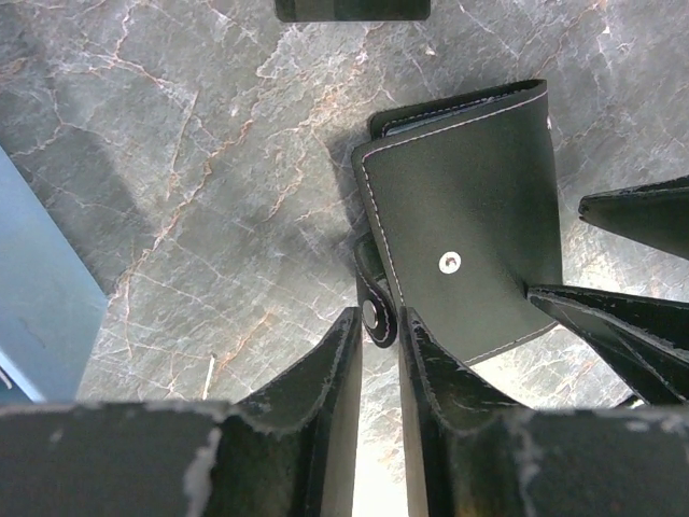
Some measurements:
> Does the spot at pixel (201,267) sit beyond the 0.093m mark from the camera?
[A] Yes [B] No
A
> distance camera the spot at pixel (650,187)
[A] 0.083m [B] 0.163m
B
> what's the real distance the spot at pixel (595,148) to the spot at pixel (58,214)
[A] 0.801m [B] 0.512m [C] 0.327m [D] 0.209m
D
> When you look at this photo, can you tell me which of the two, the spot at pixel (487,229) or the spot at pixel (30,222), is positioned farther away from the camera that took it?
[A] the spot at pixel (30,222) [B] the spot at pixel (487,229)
B
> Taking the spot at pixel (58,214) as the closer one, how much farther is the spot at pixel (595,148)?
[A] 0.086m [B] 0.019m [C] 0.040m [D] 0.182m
C
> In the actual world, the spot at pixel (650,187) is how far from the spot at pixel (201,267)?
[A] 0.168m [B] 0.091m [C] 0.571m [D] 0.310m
A
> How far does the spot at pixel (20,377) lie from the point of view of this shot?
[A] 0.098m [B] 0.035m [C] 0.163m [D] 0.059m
A
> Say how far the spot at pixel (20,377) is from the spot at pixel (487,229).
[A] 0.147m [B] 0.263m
A
